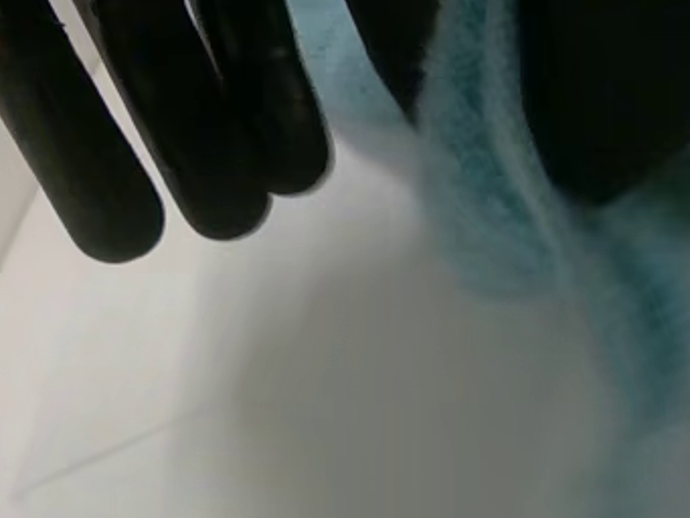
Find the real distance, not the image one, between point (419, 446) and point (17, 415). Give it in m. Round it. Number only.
0.15
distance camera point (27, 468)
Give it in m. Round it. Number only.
0.22
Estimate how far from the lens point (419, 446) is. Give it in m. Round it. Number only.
0.15
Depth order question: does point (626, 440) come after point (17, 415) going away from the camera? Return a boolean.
False
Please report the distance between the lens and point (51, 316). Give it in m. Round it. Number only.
0.29
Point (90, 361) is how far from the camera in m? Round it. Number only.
0.25
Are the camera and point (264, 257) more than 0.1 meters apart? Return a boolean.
True
